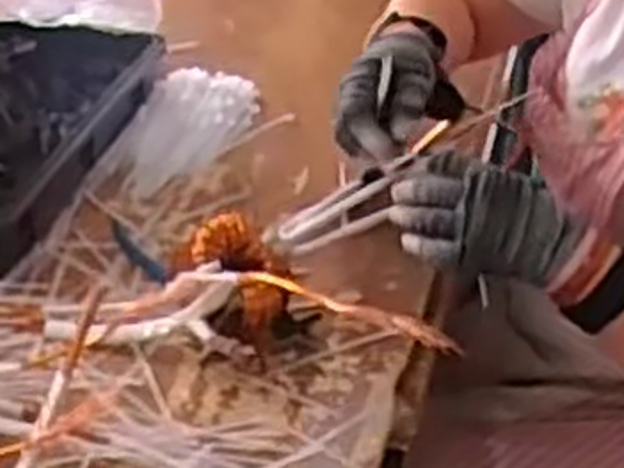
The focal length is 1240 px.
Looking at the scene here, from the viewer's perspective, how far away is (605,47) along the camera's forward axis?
1.085 m

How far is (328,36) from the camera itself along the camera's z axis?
1.418 m

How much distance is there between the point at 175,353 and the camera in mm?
927

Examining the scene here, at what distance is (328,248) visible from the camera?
104.3cm

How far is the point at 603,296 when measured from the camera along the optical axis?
0.932m

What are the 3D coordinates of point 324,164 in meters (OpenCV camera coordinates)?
(0.011, -0.065, 1.163)

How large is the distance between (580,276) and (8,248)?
445mm

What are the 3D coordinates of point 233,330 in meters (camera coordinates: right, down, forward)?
(-0.057, 0.070, 0.909)

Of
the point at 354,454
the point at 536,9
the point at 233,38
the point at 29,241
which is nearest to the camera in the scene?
the point at 354,454

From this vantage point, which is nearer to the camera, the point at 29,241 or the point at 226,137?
the point at 29,241

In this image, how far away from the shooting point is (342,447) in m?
0.834

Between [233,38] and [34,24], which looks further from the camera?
[233,38]

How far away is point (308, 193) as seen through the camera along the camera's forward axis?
1.121 meters

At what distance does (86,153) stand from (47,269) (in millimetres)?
151

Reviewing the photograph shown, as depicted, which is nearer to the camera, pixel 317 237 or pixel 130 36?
pixel 317 237

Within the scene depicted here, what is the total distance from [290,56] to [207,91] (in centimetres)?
17.2

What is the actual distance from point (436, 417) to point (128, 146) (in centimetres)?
37.4

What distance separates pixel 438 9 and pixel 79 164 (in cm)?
37.3

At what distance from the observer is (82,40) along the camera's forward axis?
126.1cm

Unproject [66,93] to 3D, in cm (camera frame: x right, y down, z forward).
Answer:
(-24.5, -14.0, 122.2)

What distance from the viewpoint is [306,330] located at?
95.0 cm

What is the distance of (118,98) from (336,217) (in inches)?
10.43

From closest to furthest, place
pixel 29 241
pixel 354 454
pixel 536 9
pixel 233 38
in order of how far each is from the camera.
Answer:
pixel 354 454
pixel 29 241
pixel 536 9
pixel 233 38
